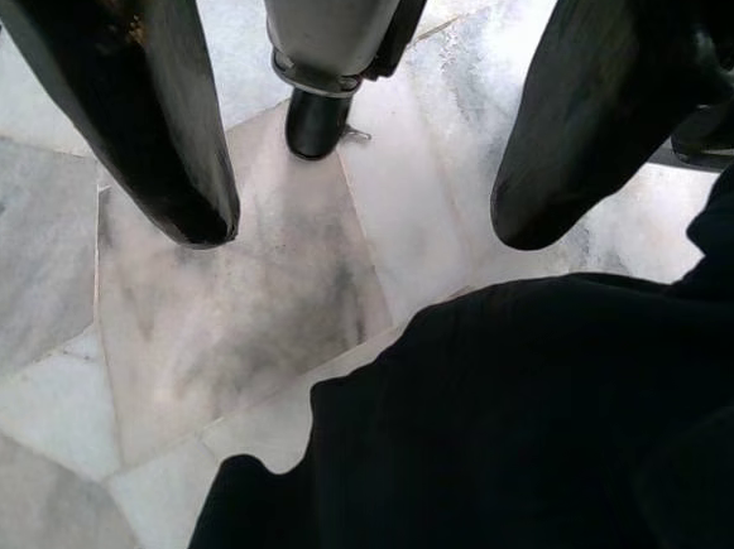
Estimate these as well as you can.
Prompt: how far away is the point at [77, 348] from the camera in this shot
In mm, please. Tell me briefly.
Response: Close to 611 mm.

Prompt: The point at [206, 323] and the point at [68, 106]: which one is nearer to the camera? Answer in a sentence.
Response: It looks like the point at [68, 106] is nearer.

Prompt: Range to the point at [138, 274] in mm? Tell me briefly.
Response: Depth: 608 mm.

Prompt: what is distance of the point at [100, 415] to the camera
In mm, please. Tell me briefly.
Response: Maybe 620 mm.

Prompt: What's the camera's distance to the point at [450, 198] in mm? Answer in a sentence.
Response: Its depth is about 649 mm.

